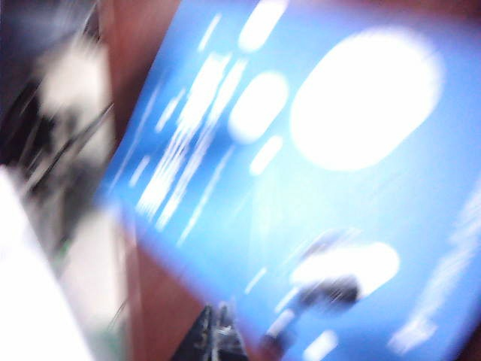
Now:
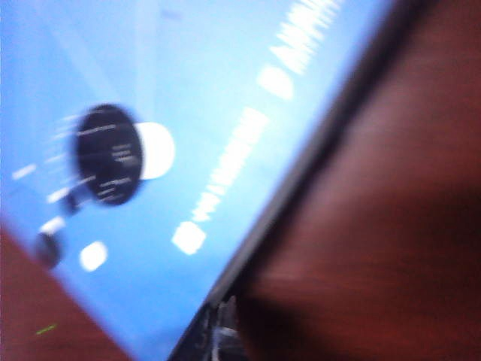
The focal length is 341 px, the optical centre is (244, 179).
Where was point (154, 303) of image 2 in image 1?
out of view
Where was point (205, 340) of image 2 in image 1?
on the gripper
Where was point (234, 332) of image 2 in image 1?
on the gripper
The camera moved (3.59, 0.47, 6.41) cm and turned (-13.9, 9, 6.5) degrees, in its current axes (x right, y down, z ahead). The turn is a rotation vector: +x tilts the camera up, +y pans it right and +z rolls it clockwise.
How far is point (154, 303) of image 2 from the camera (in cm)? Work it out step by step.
Same point in image 1: out of view, so can't triangulate
Depth by eye ≈ 12.7 cm
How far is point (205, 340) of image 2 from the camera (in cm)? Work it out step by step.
Same point in image 1: it moves with the camera, so can't triangulate
Depth by eye ≈ 8.1 cm
